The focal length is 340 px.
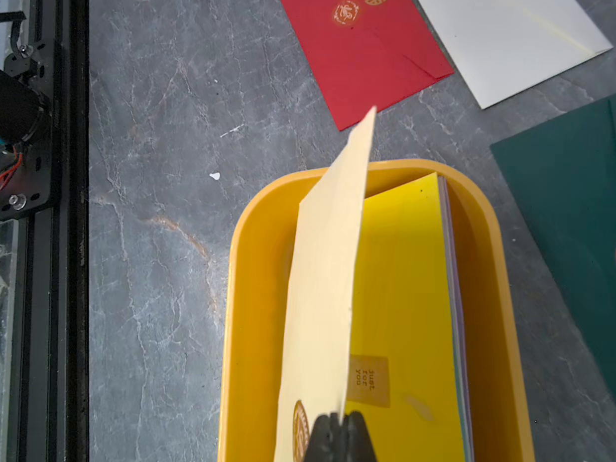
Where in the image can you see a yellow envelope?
[408, 279]

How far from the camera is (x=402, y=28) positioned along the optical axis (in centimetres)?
30.6

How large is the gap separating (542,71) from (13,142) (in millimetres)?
505

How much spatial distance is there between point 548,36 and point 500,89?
60 mm

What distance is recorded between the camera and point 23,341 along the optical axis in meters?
0.332

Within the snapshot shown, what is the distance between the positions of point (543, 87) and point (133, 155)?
14.96 inches

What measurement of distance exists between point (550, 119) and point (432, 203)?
156mm

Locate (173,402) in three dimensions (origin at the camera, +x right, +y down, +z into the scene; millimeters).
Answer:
(-106, 129, 276)

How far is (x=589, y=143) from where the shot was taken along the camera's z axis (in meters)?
0.235

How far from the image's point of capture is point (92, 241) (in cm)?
34.2

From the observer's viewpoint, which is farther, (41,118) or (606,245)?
(41,118)

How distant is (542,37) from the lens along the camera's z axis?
26.7 centimetres

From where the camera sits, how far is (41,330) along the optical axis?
12.92 inches

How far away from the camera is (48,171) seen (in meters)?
0.365

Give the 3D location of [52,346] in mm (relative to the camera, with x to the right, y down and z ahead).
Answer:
(-229, 98, 323)

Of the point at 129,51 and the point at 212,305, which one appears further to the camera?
the point at 129,51

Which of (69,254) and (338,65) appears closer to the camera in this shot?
(338,65)

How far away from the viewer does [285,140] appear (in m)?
0.312
